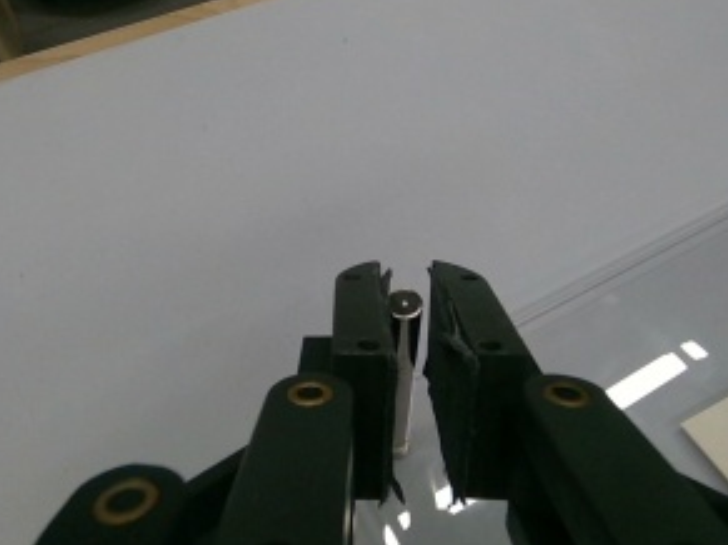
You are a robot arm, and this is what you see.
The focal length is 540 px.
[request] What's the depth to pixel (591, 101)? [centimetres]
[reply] About 22.7cm.
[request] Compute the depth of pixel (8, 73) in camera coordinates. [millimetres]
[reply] Around 255mm.
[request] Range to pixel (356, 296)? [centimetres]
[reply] It's about 9.6cm away.
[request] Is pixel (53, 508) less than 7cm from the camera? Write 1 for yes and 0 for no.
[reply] 0
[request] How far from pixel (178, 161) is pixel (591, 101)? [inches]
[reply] Around 6.7in.
